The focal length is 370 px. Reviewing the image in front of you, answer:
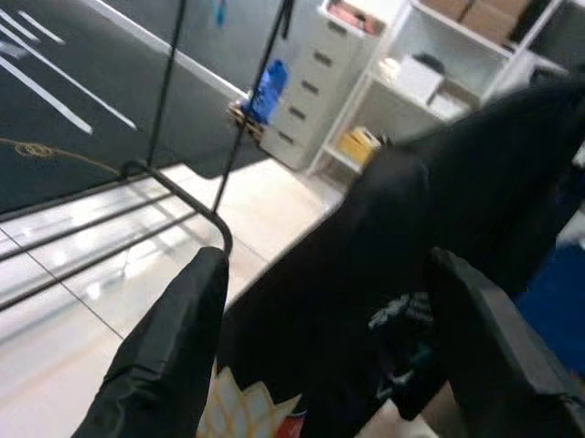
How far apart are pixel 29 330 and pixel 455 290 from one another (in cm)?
94.8

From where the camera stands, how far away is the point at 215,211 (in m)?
1.160

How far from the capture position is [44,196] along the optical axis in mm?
1053

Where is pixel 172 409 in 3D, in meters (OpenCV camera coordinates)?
(-0.022, 0.034, 0.064)

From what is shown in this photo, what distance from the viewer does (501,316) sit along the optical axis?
0.072 meters

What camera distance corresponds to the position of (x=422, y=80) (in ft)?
5.399

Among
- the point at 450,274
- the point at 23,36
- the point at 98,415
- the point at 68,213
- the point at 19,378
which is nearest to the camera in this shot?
the point at 98,415

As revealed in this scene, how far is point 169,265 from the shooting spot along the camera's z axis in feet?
3.513

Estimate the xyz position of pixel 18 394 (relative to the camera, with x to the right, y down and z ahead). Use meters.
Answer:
(-0.522, 0.334, 0.696)

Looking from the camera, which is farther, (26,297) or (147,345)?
(26,297)

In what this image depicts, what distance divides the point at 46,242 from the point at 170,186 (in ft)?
1.233

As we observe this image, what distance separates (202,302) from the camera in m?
0.080

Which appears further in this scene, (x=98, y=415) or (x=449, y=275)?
(x=449, y=275)

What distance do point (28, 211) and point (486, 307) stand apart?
47.06 inches

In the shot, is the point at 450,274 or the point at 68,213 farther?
the point at 68,213

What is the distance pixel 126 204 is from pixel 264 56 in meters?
0.636

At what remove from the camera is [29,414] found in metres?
0.681

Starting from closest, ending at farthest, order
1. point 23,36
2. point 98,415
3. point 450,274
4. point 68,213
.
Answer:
point 98,415, point 450,274, point 68,213, point 23,36

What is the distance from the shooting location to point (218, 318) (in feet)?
0.308

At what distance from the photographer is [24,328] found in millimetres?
781

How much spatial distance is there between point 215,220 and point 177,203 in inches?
9.19

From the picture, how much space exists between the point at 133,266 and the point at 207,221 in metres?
0.338

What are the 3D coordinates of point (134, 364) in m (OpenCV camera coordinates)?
(-0.027, 0.025, 0.062)
